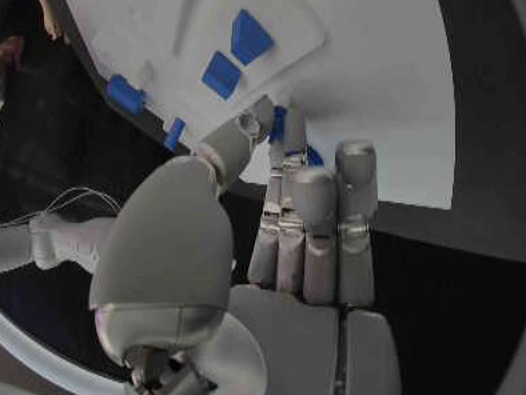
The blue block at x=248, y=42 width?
0.018 metres
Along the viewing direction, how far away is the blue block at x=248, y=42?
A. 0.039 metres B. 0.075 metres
B
